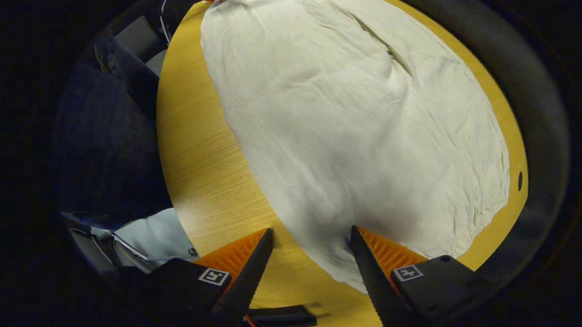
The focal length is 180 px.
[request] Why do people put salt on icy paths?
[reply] To melt the ice
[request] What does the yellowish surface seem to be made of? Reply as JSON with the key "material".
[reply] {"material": "wood"}
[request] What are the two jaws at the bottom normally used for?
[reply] Gripping and picking things up
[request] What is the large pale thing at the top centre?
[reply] It is a wrinkled piece of off-white cloth.
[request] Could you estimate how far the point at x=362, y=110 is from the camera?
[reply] Maybe 152 millimetres.
